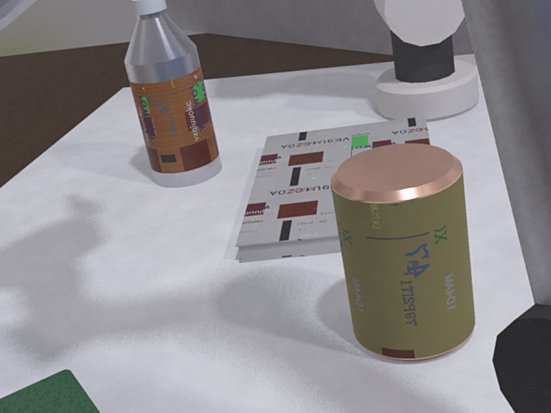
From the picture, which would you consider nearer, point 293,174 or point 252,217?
point 252,217

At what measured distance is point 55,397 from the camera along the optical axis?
46.8 cm

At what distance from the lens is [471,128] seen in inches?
31.31

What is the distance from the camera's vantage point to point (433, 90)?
0.814m

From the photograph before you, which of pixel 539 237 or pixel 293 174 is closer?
pixel 539 237

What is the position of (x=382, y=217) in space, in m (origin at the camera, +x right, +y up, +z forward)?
(0.057, -0.006, 0.443)

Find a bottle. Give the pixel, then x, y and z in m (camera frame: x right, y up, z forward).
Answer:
(171, 99), at (-0.094, 0.096, 0.750)

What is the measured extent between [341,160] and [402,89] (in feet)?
0.433

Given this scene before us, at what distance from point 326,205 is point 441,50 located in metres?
0.255

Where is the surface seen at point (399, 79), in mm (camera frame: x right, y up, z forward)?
(127, 129, 849)

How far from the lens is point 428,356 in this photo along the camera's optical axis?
0.478 metres

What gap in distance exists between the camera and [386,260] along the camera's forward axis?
455mm

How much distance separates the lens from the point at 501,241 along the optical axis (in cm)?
59.2

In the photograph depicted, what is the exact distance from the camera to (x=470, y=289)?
0.485m

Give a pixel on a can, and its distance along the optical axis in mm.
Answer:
(405, 250), 449 mm

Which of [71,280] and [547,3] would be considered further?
[71,280]

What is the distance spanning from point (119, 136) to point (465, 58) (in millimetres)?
421

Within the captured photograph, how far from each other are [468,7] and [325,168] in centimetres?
46.8

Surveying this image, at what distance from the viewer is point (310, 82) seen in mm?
1017
